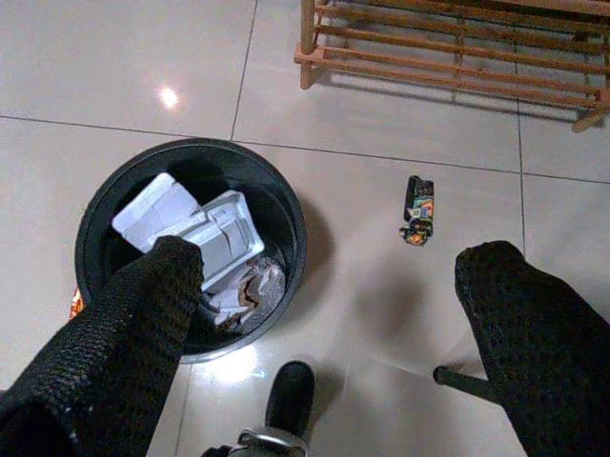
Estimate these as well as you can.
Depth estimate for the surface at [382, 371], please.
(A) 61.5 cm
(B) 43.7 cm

(A) 61.5 cm

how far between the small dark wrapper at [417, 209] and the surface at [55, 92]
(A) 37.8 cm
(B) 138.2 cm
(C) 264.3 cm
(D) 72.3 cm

(D) 72.3 cm

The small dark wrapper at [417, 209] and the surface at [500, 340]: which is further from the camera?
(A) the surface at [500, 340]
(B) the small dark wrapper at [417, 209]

(B) the small dark wrapper at [417, 209]

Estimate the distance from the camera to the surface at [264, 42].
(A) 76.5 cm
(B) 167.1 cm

(A) 76.5 cm

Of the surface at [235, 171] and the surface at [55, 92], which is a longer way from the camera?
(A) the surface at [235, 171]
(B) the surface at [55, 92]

(B) the surface at [55, 92]

